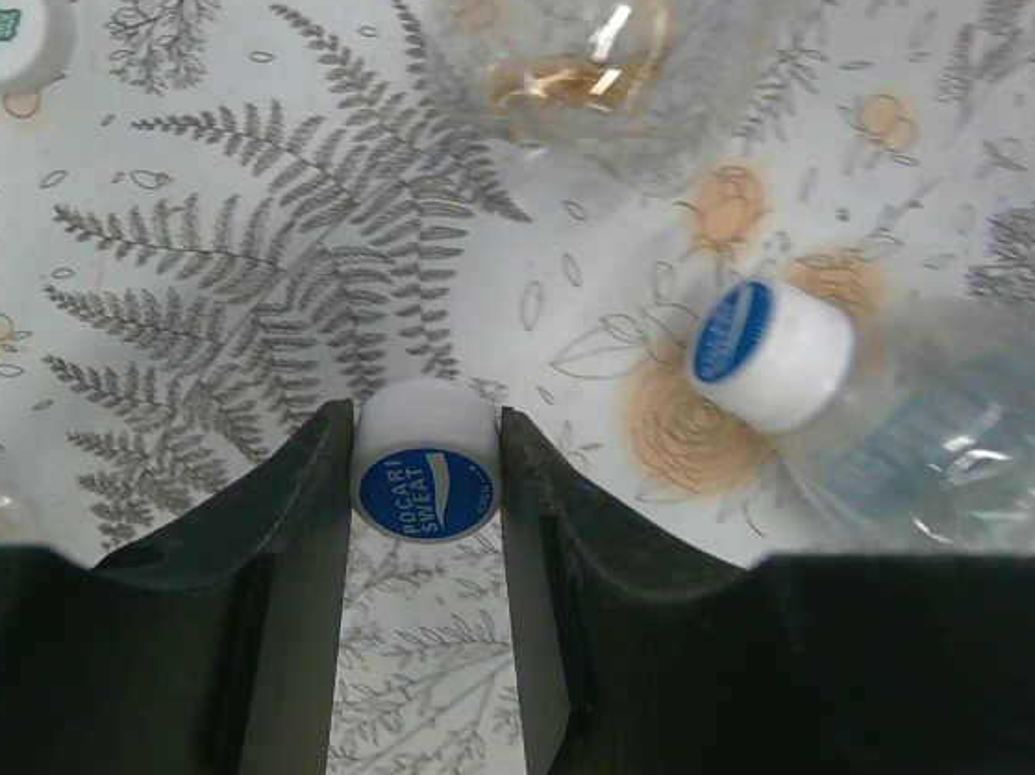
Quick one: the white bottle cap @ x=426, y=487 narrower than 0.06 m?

yes

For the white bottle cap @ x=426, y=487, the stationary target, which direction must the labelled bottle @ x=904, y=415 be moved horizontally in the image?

left

